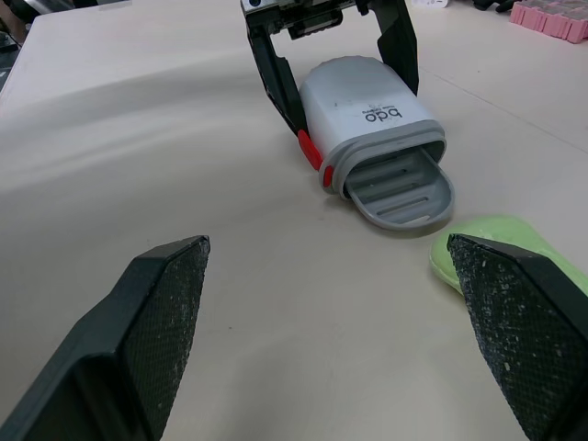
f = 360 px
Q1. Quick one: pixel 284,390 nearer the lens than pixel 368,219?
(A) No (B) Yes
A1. B

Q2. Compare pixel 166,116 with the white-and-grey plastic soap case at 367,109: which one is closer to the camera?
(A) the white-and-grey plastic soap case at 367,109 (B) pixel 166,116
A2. A

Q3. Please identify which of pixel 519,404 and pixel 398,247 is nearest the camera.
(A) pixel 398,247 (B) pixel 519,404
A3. B

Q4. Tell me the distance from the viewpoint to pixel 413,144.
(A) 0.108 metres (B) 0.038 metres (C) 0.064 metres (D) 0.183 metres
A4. D

